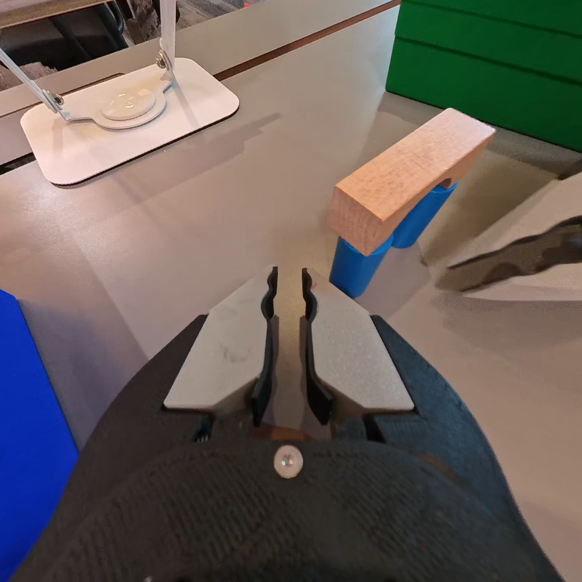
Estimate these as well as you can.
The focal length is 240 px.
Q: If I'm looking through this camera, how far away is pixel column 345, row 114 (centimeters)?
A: 28.5 cm or so.
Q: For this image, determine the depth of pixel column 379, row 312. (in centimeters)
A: It's about 18.1 cm away.
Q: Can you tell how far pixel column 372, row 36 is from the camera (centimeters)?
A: I'd say 36.6 cm.
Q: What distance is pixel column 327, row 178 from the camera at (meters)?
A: Close to 0.242 m.
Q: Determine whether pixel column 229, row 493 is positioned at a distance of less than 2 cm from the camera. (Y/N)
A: N
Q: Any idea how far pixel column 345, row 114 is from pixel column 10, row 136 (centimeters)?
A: About 39.0 cm, straight-line.
